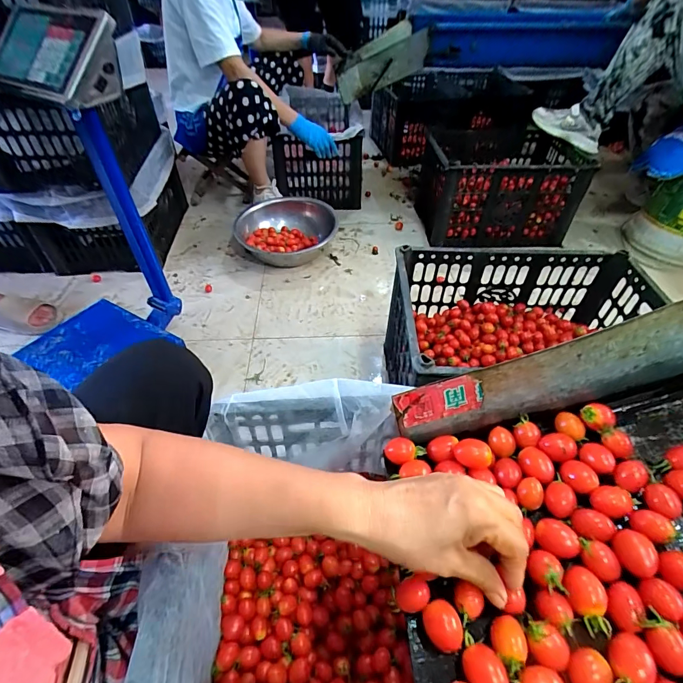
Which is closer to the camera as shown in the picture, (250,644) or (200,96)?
(250,644)

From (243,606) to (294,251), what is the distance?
85.4 cm

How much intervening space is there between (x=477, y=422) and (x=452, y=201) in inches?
37.55

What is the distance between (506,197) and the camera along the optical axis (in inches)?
46.10

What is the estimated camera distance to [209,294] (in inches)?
42.88

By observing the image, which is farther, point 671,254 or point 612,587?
point 671,254

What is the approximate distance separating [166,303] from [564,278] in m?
0.900

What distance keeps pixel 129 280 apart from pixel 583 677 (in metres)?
1.207

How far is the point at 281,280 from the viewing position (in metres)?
1.120

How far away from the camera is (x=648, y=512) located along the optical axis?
29.3 cm

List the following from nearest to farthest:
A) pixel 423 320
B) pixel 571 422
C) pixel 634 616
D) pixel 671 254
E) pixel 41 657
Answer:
pixel 41 657 < pixel 634 616 < pixel 571 422 < pixel 423 320 < pixel 671 254

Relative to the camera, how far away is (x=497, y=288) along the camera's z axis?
33.17 inches

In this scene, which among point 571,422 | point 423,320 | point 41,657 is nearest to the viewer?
point 41,657

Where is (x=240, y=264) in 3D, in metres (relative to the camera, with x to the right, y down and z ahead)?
(-0.311, -0.236, 1.180)

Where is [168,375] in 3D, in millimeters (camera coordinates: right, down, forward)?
(-188, 37, 416)

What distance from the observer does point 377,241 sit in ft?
4.373

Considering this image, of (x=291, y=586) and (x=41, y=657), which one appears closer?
(x=41, y=657)

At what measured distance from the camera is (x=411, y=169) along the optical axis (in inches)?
63.92

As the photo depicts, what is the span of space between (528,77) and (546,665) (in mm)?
2393

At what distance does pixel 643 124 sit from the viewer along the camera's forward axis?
125.6cm

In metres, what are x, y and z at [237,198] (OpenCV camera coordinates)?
(-0.391, -0.537, 1.443)

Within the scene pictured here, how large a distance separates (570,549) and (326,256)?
3.320ft

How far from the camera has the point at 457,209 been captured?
1176mm
